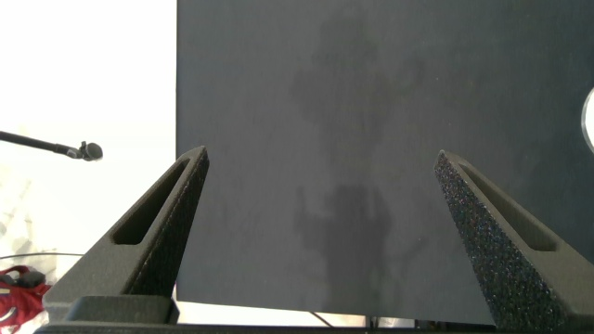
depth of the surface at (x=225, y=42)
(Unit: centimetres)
About 44.4 cm from the camera.
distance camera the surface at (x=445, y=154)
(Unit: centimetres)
Approximately 11.9 cm.
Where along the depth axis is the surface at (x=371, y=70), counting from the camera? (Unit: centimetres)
It's roughly 40.9 cm from the lens.
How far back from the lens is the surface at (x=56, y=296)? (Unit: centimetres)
About 6.8 cm.
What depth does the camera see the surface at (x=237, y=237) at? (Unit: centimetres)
44.0 cm.
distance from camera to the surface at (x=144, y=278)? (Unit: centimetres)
Estimated at 7.3 cm.
